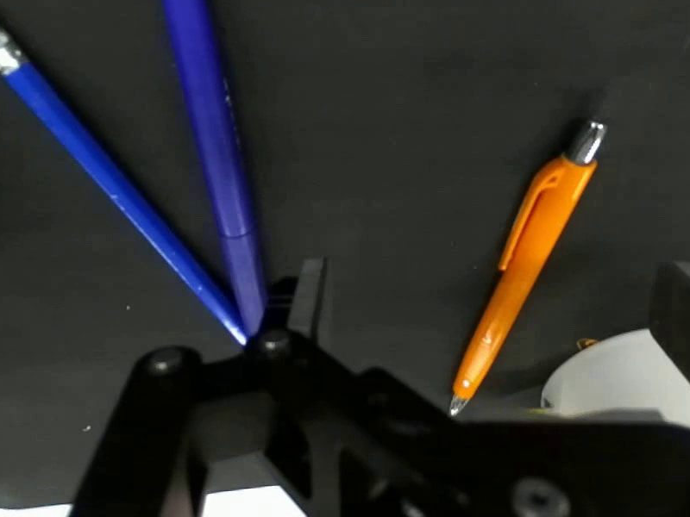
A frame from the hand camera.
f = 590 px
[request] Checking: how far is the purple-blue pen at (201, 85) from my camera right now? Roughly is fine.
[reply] 15 centimetres
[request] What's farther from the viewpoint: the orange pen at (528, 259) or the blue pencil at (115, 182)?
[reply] The orange pen
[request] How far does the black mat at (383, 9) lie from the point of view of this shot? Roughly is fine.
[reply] 15 centimetres
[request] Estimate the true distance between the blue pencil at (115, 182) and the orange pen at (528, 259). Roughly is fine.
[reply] 13 centimetres
